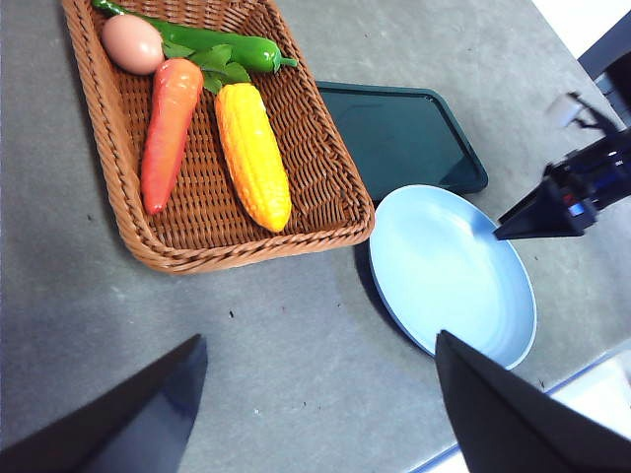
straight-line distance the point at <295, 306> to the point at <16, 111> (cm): 26.4
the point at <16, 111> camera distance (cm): 34.5
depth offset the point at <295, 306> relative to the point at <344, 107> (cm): -15.9
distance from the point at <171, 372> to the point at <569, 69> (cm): 106.6
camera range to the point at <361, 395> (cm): 35.8
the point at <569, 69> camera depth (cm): 93.3
